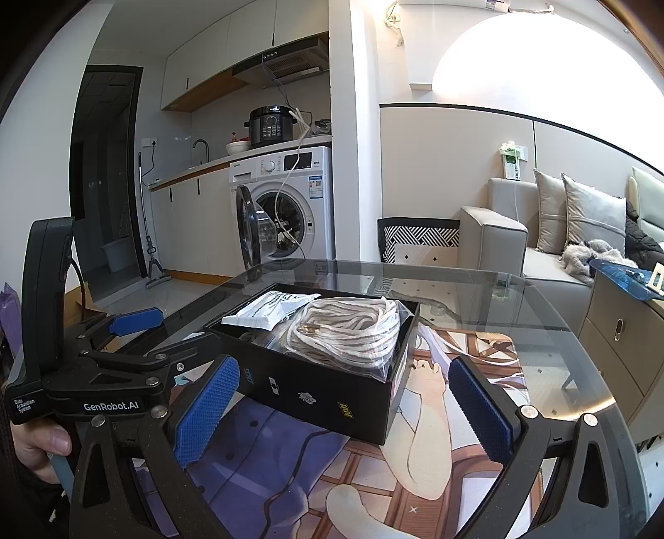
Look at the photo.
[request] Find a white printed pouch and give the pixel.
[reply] [270, 313]
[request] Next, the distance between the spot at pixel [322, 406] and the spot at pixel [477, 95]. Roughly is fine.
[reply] 187 centimeters
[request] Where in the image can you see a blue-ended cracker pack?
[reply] can't see any blue-ended cracker pack
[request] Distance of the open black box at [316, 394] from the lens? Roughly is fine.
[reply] 18 centimeters
